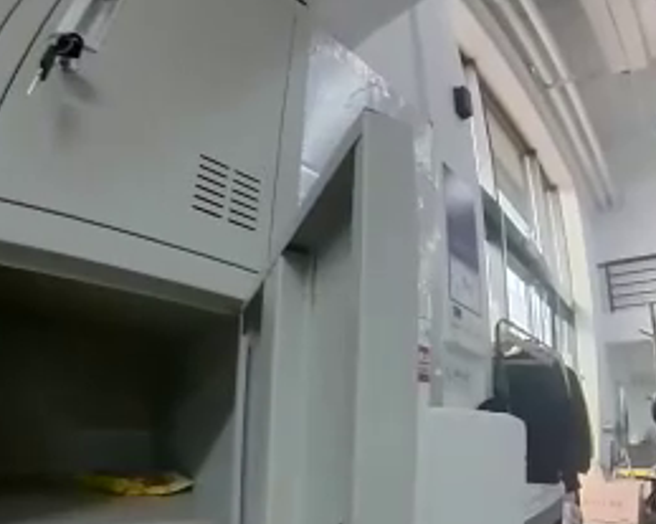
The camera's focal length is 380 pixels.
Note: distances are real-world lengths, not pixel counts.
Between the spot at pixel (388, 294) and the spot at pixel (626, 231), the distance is 21.4ft.
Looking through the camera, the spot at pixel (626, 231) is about 16.3ft away.
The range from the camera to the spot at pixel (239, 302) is 1.1ft.
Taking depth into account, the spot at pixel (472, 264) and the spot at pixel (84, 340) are 5.3ft apart.
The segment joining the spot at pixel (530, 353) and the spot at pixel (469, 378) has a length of 1.5ft.
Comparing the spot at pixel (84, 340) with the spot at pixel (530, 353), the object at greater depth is the spot at pixel (530, 353).
